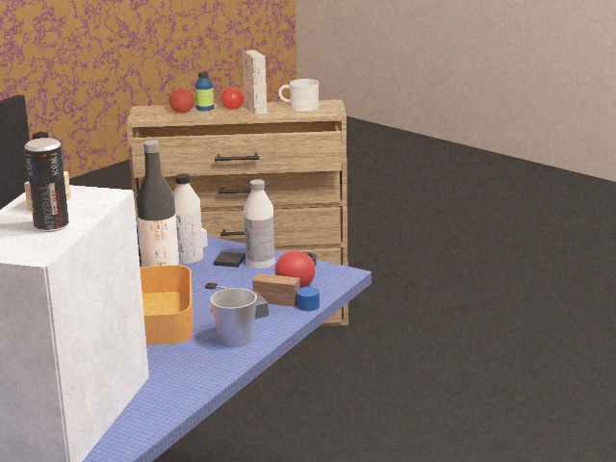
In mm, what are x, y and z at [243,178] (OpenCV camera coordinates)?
(-192, -157, 3526)

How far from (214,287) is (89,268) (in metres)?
0.615

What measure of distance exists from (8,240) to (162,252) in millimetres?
633

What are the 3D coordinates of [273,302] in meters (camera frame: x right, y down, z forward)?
(-0.067, 0.141, 2.315)

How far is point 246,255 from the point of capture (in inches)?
97.78

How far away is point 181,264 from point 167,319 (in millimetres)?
363

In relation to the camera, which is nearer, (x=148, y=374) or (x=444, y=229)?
(x=148, y=374)

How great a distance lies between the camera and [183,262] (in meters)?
2.510

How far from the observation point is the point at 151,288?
2.367m

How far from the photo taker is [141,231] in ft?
7.743

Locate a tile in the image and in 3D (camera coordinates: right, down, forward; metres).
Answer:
[229,259], at (-0.167, 0.060, 2.501)

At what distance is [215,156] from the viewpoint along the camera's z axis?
11.148 feet

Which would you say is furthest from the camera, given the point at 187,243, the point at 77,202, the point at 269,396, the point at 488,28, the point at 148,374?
the point at 488,28

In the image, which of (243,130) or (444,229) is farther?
(444,229)

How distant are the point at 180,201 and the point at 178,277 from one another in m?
0.185

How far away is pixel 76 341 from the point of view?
5.801 ft

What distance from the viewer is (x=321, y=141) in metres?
3.394

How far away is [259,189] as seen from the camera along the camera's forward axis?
7.959ft

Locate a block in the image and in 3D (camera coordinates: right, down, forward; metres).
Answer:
(277, 289), at (-0.059, 0.114, 2.301)
